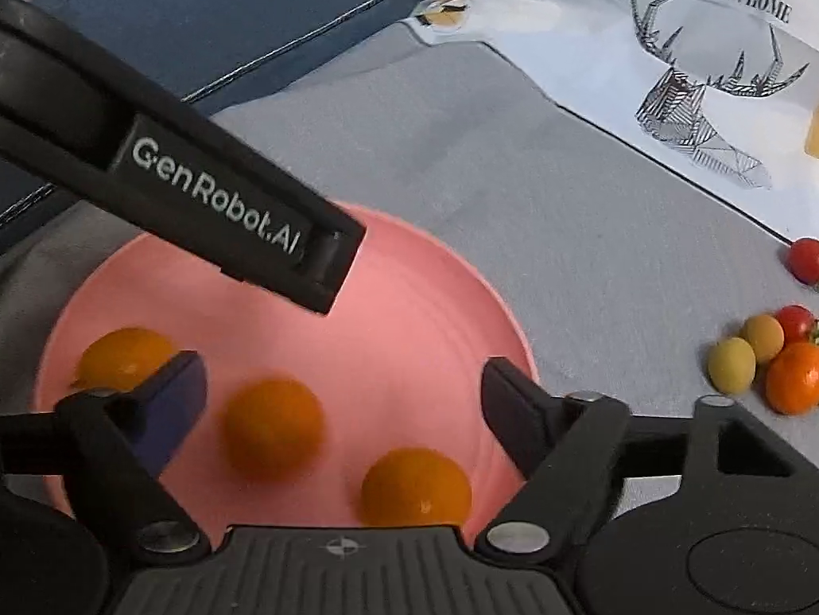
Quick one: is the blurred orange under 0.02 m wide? no
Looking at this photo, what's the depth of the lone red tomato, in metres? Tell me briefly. Looks like 0.297 m.
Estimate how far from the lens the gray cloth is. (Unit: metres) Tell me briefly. About 0.344 m from the camera.
